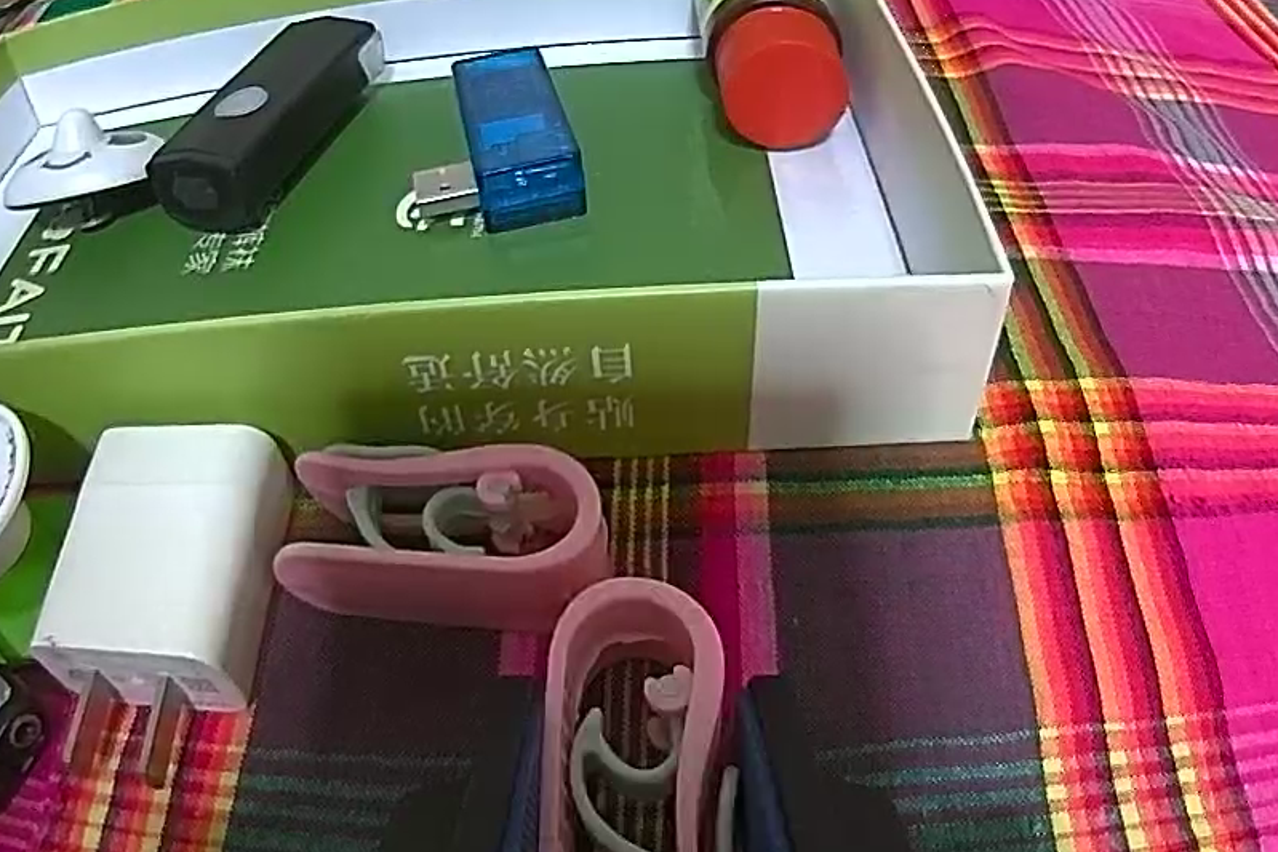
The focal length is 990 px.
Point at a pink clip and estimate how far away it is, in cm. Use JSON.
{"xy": [491, 574], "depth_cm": 12.9}
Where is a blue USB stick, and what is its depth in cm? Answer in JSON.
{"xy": [527, 163], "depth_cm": 18.5}
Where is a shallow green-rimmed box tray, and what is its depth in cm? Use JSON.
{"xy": [882, 322], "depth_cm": 13.4}
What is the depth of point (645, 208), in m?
0.20
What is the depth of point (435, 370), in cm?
13.9
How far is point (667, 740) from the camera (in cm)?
12.1
